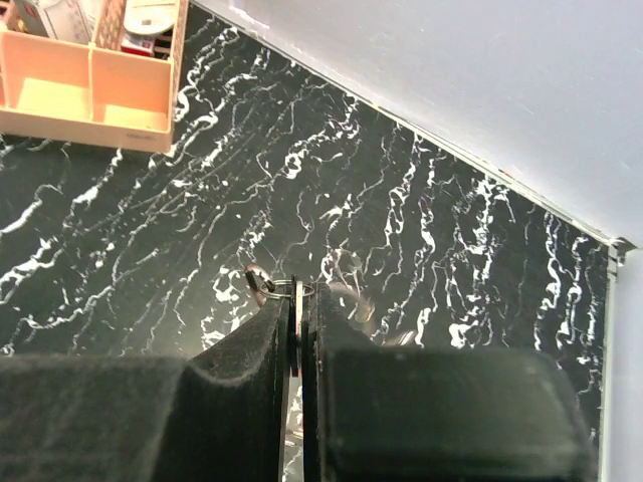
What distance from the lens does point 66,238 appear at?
1.376 feet

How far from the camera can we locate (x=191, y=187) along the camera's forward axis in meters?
0.486

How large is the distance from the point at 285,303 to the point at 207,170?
42.1 cm

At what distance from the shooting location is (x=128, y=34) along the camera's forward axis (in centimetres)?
52.0

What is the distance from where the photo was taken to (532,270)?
0.601m

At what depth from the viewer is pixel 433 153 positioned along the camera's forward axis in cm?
63.5

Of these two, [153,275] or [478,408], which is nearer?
[478,408]

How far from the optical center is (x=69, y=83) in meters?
0.456

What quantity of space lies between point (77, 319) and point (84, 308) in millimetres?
12

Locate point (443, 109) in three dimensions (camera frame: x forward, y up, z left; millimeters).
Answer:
(632, 217, -195)

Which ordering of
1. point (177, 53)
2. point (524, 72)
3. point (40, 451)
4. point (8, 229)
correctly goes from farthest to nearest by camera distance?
point (524, 72) > point (177, 53) > point (8, 229) > point (40, 451)

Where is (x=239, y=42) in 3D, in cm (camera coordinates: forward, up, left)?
(60.5, 31.1, 12.7)

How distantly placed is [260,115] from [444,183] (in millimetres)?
297

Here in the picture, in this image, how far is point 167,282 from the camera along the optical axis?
0.433m

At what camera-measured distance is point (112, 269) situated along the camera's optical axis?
421mm

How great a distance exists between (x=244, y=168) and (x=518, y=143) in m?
0.436

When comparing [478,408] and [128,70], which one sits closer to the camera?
[478,408]

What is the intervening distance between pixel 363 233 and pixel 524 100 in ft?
1.028

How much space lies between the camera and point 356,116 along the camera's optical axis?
61.7cm

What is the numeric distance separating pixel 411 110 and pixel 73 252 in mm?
523

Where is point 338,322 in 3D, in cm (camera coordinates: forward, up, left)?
(10.1, -2.0, -0.4)

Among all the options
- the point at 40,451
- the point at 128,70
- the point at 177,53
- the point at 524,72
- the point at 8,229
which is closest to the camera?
the point at 40,451

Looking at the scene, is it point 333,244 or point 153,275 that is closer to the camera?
point 153,275
